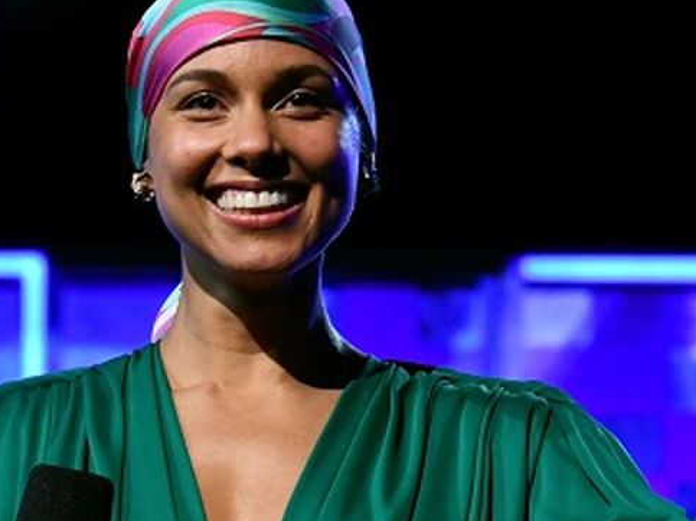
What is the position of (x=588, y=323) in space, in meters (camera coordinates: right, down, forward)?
(0.38, 0.10, 8.78)

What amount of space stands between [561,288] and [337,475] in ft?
14.4

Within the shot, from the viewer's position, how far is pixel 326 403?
4624mm

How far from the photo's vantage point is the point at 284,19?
4532 millimetres

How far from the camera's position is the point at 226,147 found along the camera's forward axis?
14.6 ft

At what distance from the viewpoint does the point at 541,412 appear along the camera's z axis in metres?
4.54

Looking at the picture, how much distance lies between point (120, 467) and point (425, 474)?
248 millimetres

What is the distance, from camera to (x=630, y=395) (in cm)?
873

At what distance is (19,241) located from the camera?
9.24m

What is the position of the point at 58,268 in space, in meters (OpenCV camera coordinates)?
(-0.45, 0.01, 8.68)

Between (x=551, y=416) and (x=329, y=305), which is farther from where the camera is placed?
(x=329, y=305)

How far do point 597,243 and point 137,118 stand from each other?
4314mm

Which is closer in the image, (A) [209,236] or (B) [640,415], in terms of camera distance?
(A) [209,236]

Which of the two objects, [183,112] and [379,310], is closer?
[183,112]

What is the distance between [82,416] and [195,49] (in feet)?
1.05

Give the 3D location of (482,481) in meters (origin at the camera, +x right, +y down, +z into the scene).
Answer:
(0.11, 0.18, 4.42)

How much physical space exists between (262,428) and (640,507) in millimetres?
444

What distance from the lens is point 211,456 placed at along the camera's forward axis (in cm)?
451

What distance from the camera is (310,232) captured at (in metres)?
4.47

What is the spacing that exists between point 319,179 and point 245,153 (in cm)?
8

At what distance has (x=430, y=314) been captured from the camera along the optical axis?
342 inches
